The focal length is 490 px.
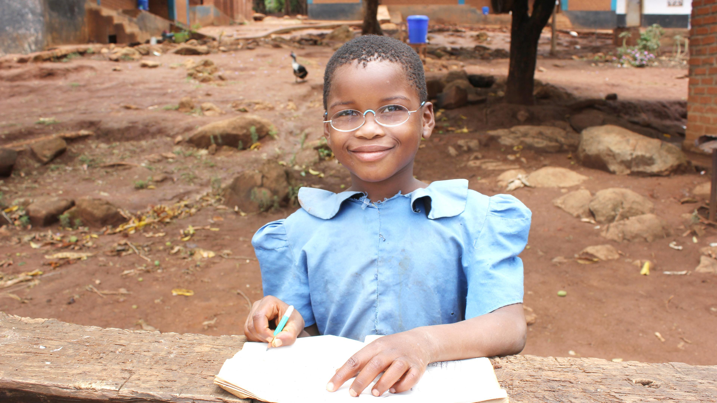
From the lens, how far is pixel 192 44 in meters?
12.6

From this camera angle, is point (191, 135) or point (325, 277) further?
point (191, 135)

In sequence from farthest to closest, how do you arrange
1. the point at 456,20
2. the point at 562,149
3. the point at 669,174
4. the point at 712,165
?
the point at 456,20
the point at 562,149
the point at 669,174
the point at 712,165

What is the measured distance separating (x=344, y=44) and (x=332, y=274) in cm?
63

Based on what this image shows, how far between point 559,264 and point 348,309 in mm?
3004

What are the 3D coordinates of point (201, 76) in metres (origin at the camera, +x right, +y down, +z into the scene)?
(-2.95, -2.35, 9.18)

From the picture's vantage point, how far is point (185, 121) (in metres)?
6.93

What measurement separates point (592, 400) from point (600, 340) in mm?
2273

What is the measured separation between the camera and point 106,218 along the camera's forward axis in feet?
15.0

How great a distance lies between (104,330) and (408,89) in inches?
40.1

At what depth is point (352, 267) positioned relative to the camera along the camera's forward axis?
1.26 m

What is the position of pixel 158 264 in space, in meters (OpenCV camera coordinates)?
(-1.61, 0.51, 3.95)

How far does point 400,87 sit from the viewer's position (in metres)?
1.26

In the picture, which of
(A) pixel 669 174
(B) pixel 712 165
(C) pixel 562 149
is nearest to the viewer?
(B) pixel 712 165

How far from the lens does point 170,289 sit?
11.8 feet

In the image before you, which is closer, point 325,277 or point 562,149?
point 325,277

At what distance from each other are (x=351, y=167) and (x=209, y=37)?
14009mm

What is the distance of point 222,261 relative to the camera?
405 cm

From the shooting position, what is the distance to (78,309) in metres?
3.25

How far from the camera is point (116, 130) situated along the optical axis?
666cm

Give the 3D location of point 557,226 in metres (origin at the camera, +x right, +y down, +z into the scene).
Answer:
(1.80, 0.23, 4.43)

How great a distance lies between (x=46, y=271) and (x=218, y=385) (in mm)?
3494

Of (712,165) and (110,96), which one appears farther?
(110,96)
